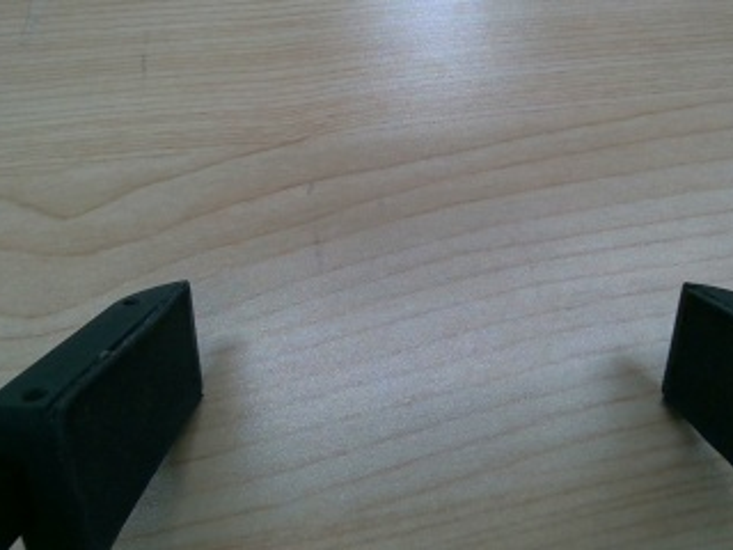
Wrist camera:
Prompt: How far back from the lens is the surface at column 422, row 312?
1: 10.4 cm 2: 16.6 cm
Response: 1

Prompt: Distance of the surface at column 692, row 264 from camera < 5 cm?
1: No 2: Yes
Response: 1

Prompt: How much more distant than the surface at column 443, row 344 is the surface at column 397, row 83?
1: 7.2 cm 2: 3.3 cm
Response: 2

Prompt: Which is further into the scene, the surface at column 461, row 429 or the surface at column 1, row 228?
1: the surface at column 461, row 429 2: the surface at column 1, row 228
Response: 2

